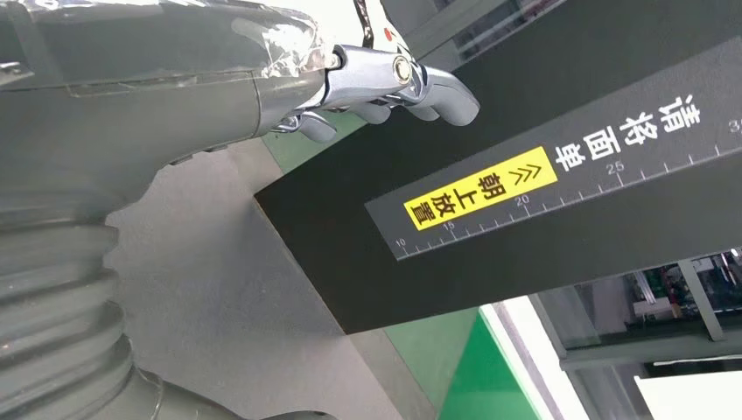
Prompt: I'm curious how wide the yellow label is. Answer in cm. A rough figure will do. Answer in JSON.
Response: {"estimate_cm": 2}

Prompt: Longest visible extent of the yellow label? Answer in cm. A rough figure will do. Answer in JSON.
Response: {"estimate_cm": 8}

